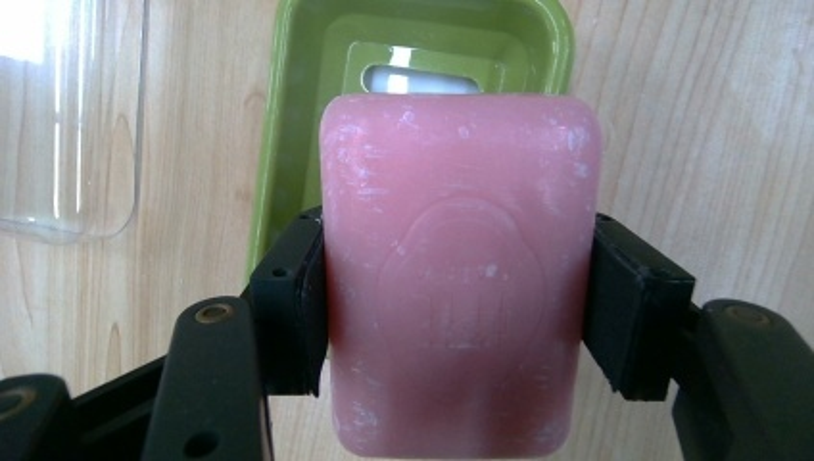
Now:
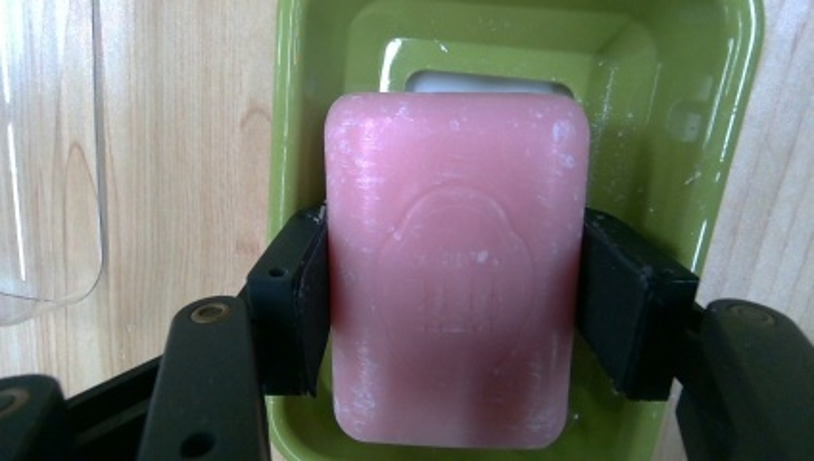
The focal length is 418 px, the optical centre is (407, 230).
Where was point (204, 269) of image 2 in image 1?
[210, 212]
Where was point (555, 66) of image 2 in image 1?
[465, 67]
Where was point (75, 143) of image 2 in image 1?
[122, 114]
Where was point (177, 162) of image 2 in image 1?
[196, 130]
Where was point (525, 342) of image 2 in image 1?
moved
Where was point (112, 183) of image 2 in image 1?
[146, 145]
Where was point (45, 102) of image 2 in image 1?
[102, 84]
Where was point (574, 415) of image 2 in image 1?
hidden
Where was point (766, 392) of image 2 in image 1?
on the gripper
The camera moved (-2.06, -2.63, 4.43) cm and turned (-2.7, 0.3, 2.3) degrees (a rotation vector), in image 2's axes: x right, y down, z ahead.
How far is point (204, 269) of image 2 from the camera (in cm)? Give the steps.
In image 1: (210, 212)
Lens distortion: small
Corrected for the turn = (210, 212) rotated by (2.7, -0.3, -2.3) degrees = (206, 200)
Parallax in y = 200 - 269 = -69 px
Pixels from centre = 200 - 230 = -30 px
Depth = (focal length * move down - pixels from centre * move ahead) / parallax = (418 * (-2.63) - (-30) * 4.43) / (-69) = (-1099.34 - (-132.9)) / (-69) = -966.44 / (-69) = 14.0 cm
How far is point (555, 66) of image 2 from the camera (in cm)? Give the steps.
In image 1: (465, 67)
Lens distortion: small
Corrected for the turn = (465, 67) rotated by (2.7, -0.3, -2.3) degrees = (457, 42)
Parallax in x = 457 - 555 = -98 px
Pixels from centre = 457 - 407 = 50 px
Depth = (focal length * move right - pixels from centre * move ahead) / parallax = (418 * (-2.06) - 50 * 4.43) / (-98) = (-861.08 - 221.5) / (-98) = -1082.58 / (-98) = 11.0 cm
